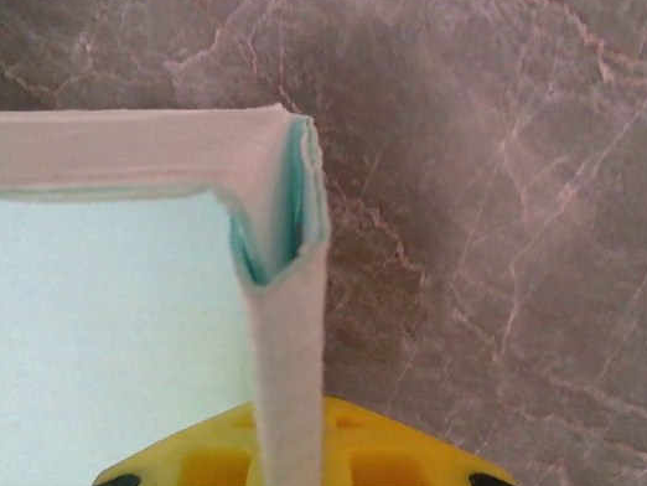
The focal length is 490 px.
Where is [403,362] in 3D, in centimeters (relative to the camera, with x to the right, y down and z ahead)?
(1.8, 2.6, 10.8)

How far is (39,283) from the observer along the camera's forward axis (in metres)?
0.101

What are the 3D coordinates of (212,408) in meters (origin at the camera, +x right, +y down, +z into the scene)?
(-0.026, 0.038, 0.111)

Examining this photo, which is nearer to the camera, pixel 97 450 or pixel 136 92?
pixel 136 92

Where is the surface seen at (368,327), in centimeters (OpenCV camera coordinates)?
(1.0, 1.8, 10.6)

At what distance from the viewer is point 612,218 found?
0.098 m

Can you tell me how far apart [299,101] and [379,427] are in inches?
2.34

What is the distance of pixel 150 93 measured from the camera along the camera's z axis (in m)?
0.091

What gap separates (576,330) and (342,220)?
2.20 inches

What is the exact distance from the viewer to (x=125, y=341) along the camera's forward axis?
0.106 m

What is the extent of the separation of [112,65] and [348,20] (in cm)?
4.5

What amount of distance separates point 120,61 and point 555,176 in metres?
0.086

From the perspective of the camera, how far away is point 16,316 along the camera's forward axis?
0.341 feet

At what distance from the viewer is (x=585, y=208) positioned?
97 millimetres

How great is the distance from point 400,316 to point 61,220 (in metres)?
0.074

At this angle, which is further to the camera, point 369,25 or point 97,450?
point 97,450

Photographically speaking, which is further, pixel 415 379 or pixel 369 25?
pixel 415 379

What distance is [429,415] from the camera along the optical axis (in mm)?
112

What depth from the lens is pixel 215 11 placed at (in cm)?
8.7

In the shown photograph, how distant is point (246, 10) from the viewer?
0.285 ft
